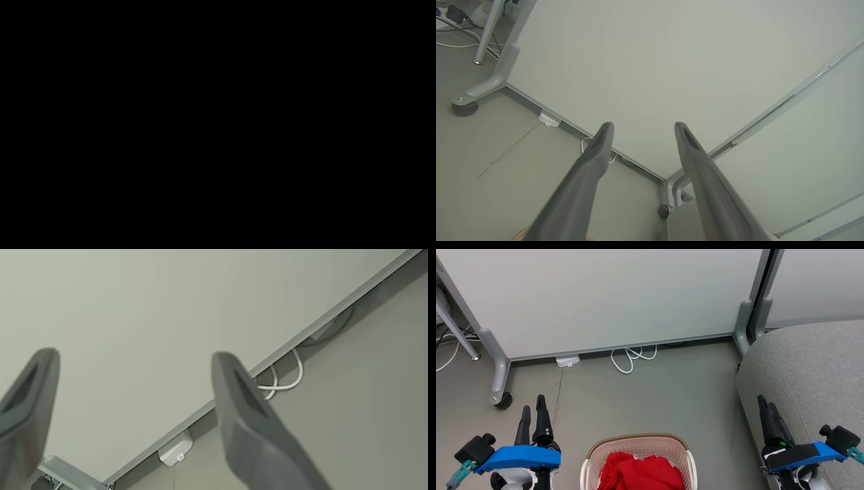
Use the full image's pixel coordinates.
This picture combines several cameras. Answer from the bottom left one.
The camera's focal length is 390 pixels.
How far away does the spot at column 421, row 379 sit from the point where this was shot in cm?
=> Roughly 68.3 cm.
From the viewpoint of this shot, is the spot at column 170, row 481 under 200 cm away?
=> yes
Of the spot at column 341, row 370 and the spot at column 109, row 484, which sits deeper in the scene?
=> Looks like the spot at column 109, row 484.
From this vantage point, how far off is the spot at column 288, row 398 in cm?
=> Approximately 86.2 cm.
